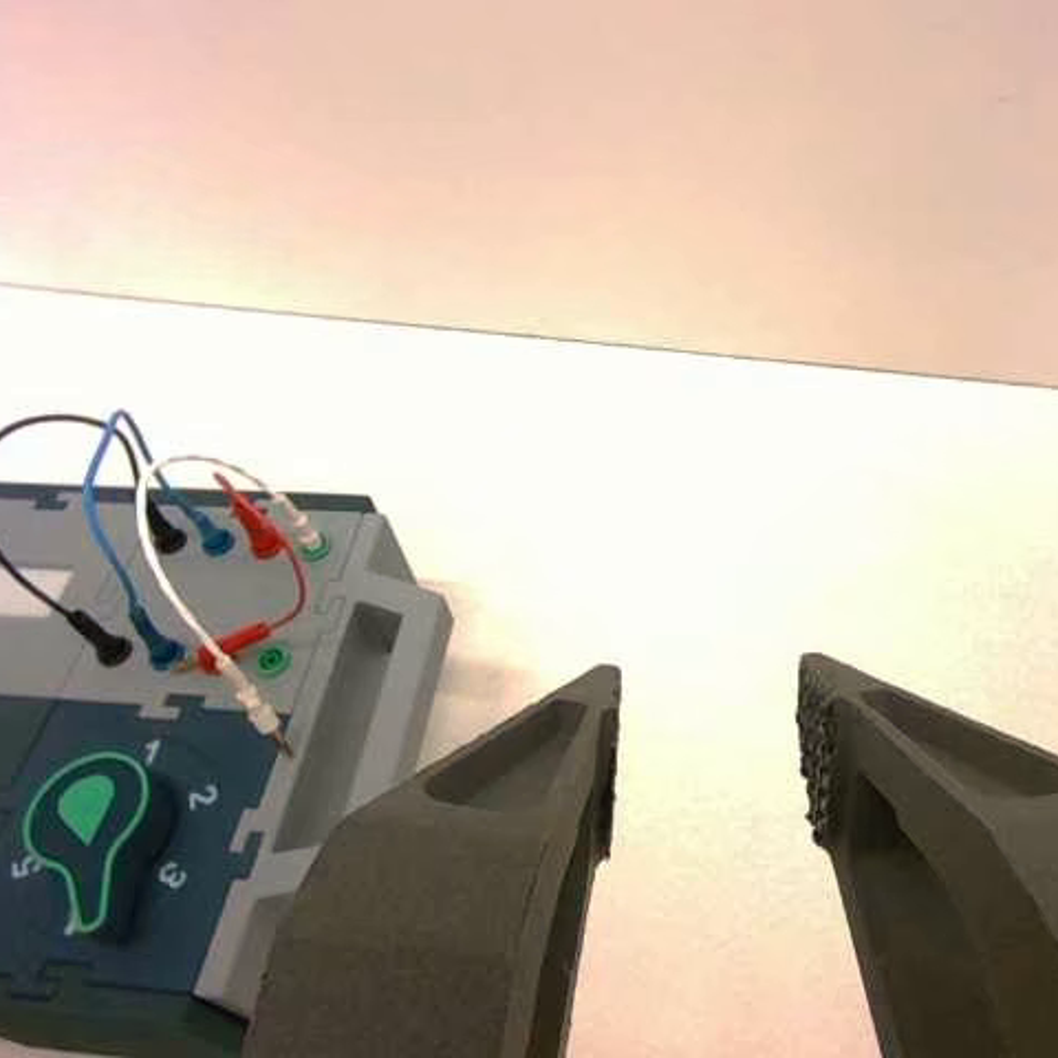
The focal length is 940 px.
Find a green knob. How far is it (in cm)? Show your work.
Pixel: (102, 816)
Endpoints: (27, 813), (148, 866)
Apparent span = sqrt((148 - 27)^2 + (866 - 813)^2) = 132 px
Real span ≈ 4.6 cm
Depth = focal length * real span / apparent span = 940 * 4.6 / 132 = 32.8 cm
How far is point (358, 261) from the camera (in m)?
0.578
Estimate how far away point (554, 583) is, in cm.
50.3
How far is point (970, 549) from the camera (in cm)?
49.7
